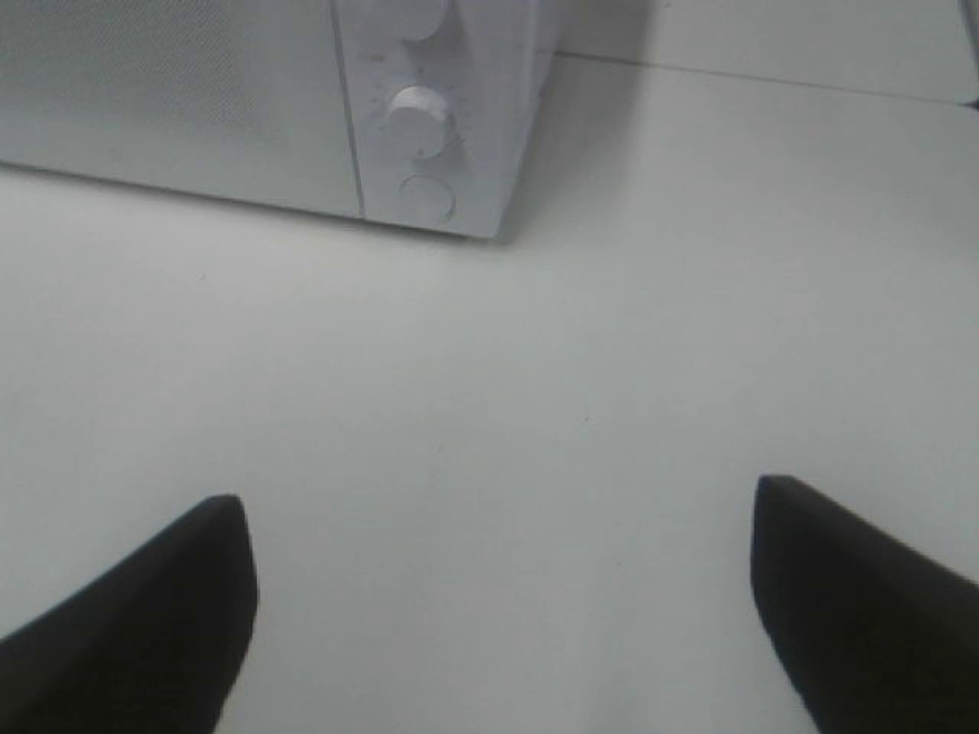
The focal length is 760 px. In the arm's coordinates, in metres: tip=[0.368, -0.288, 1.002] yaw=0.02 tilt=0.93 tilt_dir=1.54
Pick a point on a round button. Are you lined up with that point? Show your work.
Round button: at (419, 123)
Where the gripper would land, going straight down: (434, 725)
Offset right in the picture ~ -0.021 m
Offset up in the picture ~ 0.295 m
Picture right, in the arm's axes = (cos(yaw), sin(yaw)) = (cos(0.02), sin(0.02)) = (1.000, 0.020)
Picture up, in the arm's axes = (-sin(yaw), cos(yaw)) = (-0.020, 1.000)
Move = offset right * picture right + offset up * picture up = -0.021 * (1.000, 0.020) + 0.295 * (-0.020, 1.000) = (-0.027, 0.295) m
Goal = tip + move = (0.368, -0.288) + (-0.027, 0.295) = (0.341, 0.007) m
Distance to move = sqrt((-0.027)**2 + 0.295**2) = 0.296 m
Lined up (within 0.02 m)? 0.296 >= 0.02, so no
